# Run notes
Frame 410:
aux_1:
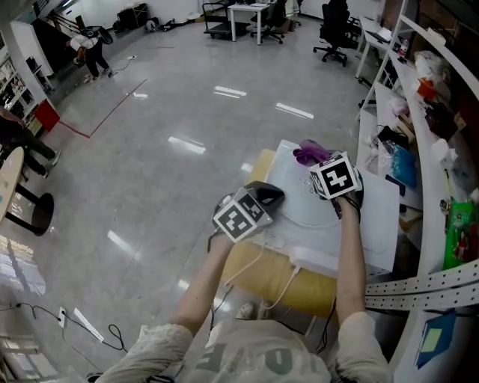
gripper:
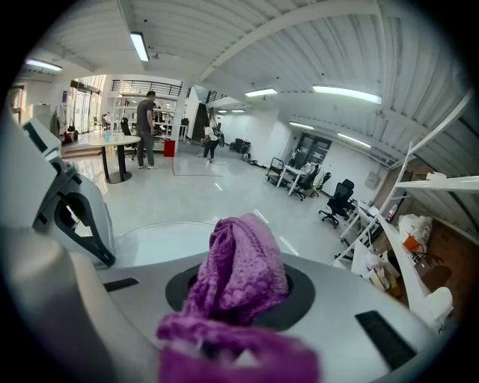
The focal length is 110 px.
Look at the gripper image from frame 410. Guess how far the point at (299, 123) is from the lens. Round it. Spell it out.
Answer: Four hundred eight centimetres
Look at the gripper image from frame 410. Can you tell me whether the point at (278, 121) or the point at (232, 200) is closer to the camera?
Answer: The point at (232, 200)
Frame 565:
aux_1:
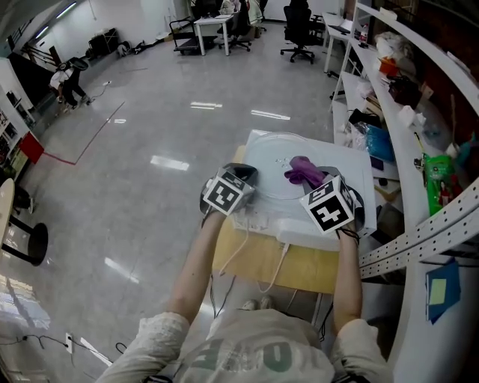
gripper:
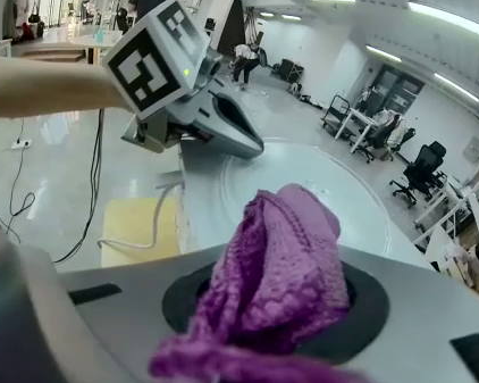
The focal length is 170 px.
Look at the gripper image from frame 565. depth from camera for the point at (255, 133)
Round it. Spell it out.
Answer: Twenty-two centimetres
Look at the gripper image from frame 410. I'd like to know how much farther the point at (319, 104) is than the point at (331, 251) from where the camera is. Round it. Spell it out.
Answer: Seventy-nine centimetres
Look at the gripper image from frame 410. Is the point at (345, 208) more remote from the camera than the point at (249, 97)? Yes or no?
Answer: No
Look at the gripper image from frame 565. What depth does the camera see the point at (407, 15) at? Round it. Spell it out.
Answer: Ninety-six centimetres
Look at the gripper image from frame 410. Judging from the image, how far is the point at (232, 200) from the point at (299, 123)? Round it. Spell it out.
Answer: Four hundred forty-nine centimetres
